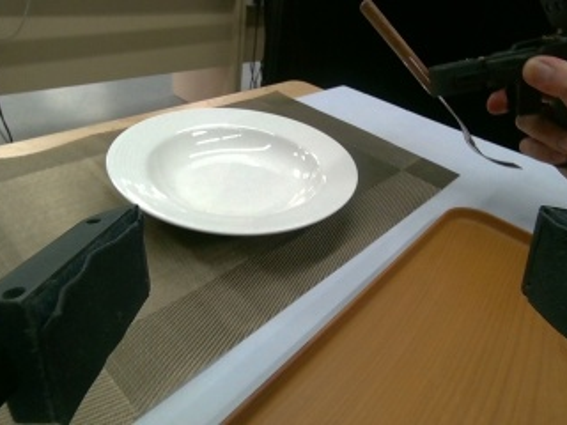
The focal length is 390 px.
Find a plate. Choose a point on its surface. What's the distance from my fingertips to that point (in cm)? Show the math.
Where the fingertips would meet: at (328, 219), depth ≈ 11.2 cm
Plate: at (227, 170), depth ≈ 37.5 cm
Ahead = object depth - fingertip depth = 37.5 - 11.2 = 26.3 cm
Right of the fingertips ≈ -7.4 cm
Down from the fingertips ≈ -4.3 cm
Straight-line distance = √(ahead² + right² + down²) = √(26.3² + (-7.4)² + (-4.3)²) = 27.7 cm
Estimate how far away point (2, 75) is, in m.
1.246
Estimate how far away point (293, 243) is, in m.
0.312
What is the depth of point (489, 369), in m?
0.233
